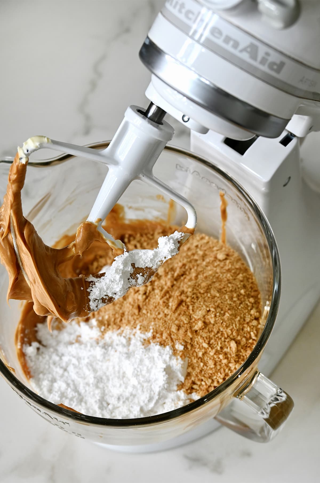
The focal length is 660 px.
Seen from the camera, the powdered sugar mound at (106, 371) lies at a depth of 60.6 cm.
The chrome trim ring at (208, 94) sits 43.3 cm from the camera.
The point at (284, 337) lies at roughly 65.1 cm from the camera.
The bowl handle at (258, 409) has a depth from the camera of 56.2 cm.
